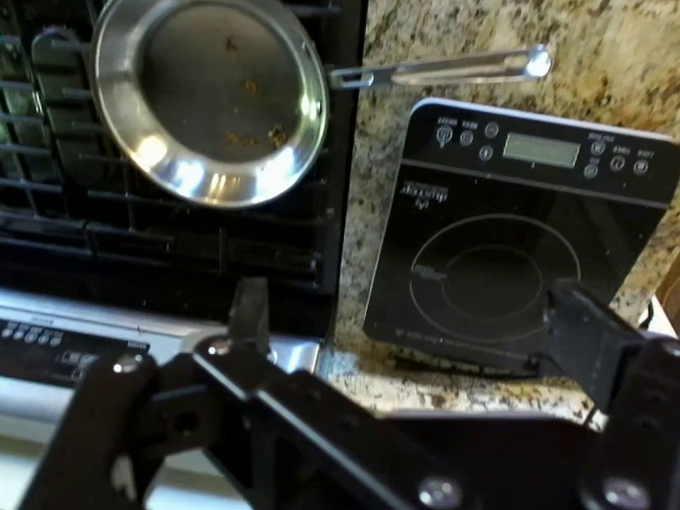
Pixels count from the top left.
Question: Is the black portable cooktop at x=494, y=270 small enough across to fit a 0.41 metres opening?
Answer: yes

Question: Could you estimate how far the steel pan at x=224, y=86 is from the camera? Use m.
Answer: 0.605 metres

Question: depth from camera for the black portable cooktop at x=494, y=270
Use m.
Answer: 0.647 metres

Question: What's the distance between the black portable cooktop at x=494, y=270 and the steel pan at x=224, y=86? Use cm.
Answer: 39.6 centimetres

